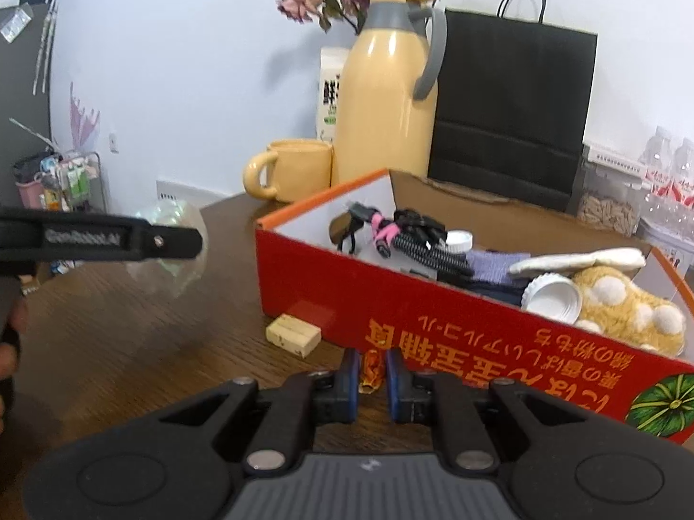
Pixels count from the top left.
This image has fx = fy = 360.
Q: Reading the photo right to left like a line of Arabic text, do you come to the white cap at x=552, y=298 after or before the photo's centre?
A: before
B: after
A: A
Q: To nest the plush toy onto the small wooden block at x=295, y=336, which horizontal direction must the plush toy move as the camera sees it: left or right?
A: left
B: right
A: A
Q: If something is placed just left of the small wooden block at x=295, y=336 in the picture, is it on the side of the small wooden block at x=295, y=336 that faces the white cap at x=552, y=298?
A: no
B: yes
A: A
Q: The wrapper sits toward which compass direction, east or west, if this photo was taken with the camera level and looking south?
A: east
B: west
A: A
